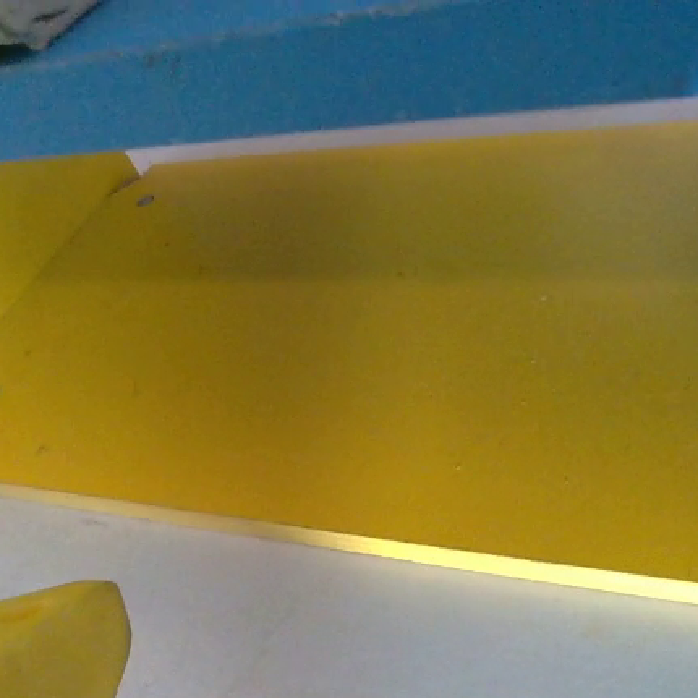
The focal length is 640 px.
fingertip distance (the blue board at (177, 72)): 0.08 meters.
